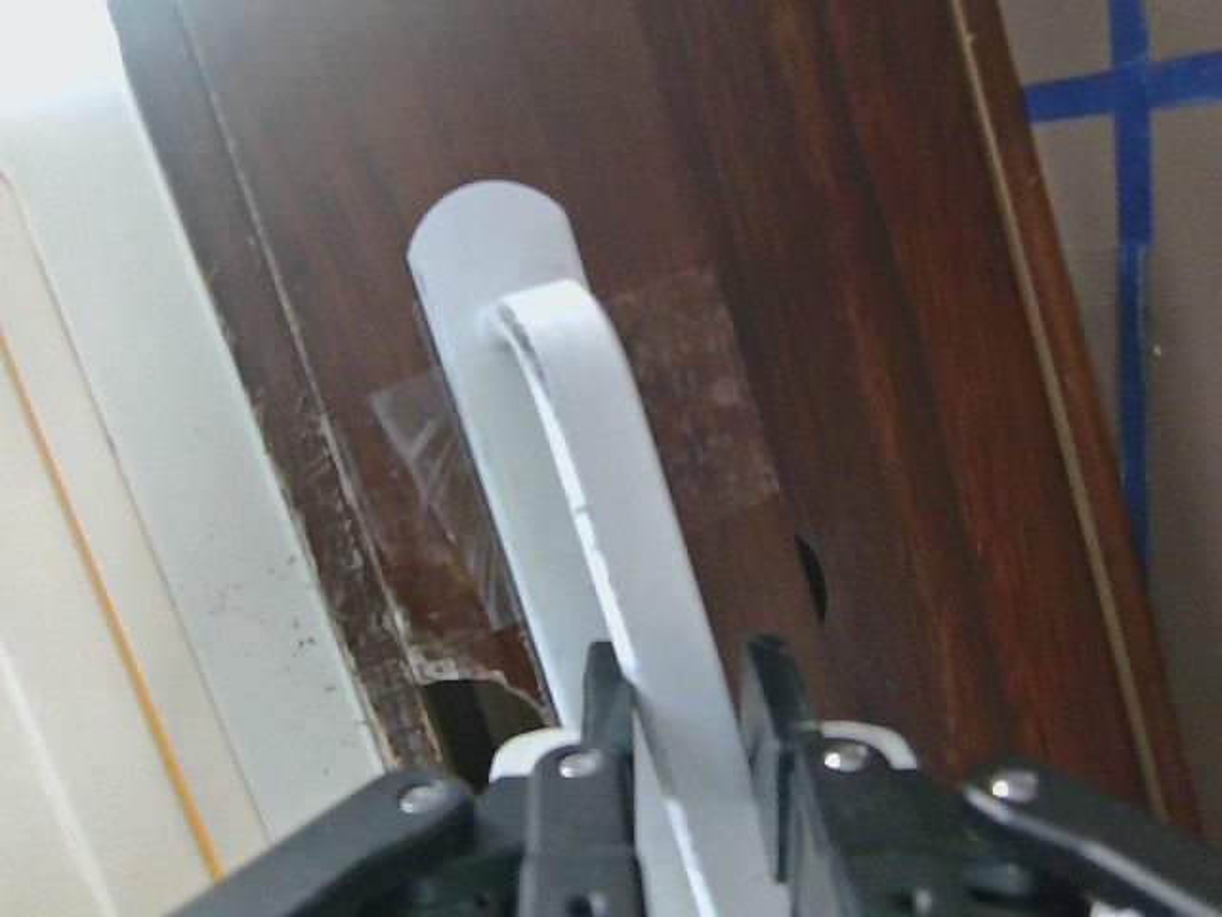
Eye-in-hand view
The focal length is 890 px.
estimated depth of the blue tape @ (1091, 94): 8.4 in
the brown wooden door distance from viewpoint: 8.6 in
